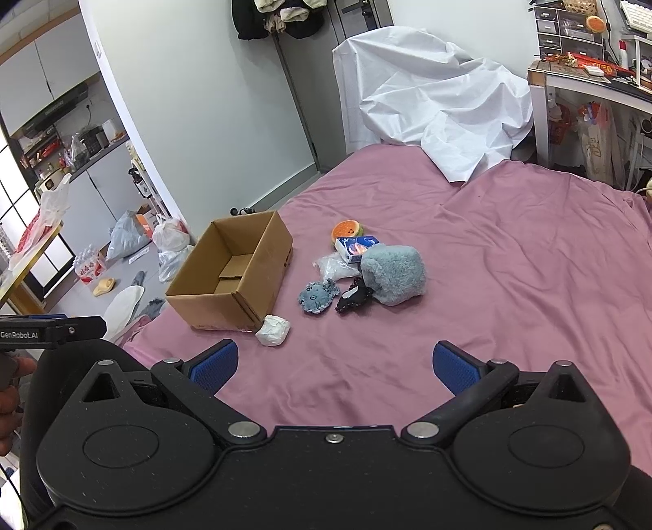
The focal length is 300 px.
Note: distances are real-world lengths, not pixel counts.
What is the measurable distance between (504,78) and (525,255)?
0.58m

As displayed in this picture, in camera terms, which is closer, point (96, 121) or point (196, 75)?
point (196, 75)

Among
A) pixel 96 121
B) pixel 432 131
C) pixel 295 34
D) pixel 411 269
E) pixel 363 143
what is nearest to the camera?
pixel 411 269

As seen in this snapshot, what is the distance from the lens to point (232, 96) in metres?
1.39

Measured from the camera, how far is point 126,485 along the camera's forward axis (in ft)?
0.11

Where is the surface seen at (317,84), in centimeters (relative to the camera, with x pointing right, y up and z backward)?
(-9.0, 103.0, -148.3)

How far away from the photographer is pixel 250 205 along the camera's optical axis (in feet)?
5.62

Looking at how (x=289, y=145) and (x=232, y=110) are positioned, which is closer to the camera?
(x=232, y=110)

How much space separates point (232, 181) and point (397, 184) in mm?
1192

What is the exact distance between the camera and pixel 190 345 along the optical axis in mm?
479

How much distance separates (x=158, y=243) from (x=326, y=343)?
4.577ft

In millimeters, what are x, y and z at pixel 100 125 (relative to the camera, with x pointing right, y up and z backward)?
(-2134, 1301, -1934)

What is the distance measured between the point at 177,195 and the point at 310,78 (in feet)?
3.19

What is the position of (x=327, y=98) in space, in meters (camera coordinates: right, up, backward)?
(-0.038, 0.950, -1.519)

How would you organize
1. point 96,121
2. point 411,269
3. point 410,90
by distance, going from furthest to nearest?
point 96,121 → point 410,90 → point 411,269

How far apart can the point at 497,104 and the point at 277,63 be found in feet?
4.48

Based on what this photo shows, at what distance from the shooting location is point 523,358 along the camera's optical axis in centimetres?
29.5

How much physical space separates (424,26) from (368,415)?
4.281ft

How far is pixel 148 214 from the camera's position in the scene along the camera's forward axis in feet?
5.62

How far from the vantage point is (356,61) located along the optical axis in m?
0.80

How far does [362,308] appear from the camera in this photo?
434 millimetres

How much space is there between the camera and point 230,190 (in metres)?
1.59

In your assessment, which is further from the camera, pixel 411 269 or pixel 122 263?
pixel 122 263
